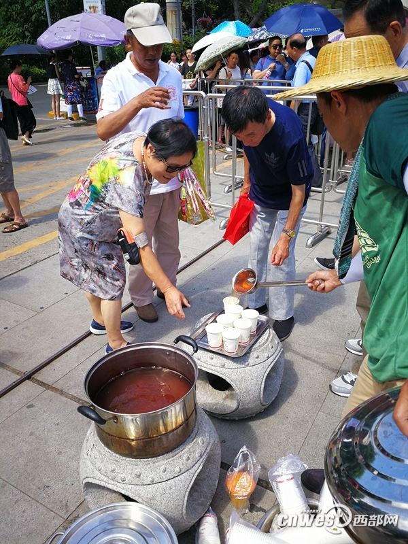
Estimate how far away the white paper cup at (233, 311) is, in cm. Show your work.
Edge pixels: (224, 309), (243, 309)
Physical span ≈ 11.4 cm
Span in the image = 243 − 224 = 19 px
Focal length ≈ 430 px
Depth = focal length × physical span ÷ span in the image = 430 × 11.4 ÷ 19 = 258.0 cm
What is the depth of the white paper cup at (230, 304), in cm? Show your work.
Edge pixels: (223, 308), (239, 299)
Physical span ≈ 11.6 cm
Span in the image = √((239 − 223)² + (308 − 299)²) = 18 px
Depth = focal length × physical span ÷ span in the image = 430 × 11.6 ÷ 18 = 277.1 cm
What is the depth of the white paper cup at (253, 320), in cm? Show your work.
Edge pixels: (251, 308), (251, 334)
Physical span ≈ 15.2 cm
Span in the image = 334 − 308 = 26 px
Depth = focal length × physical span ÷ span in the image = 430 × 15.2 ÷ 26 = 251.4 cm
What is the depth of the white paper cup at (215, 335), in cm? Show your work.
Edge pixels: (214, 322), (214, 349)
Physical span ≈ 15.5 cm
Span in the image = 349 − 322 = 27 px
Depth = focal length × physical span ÷ span in the image = 430 × 15.5 ÷ 27 = 246.9 cm
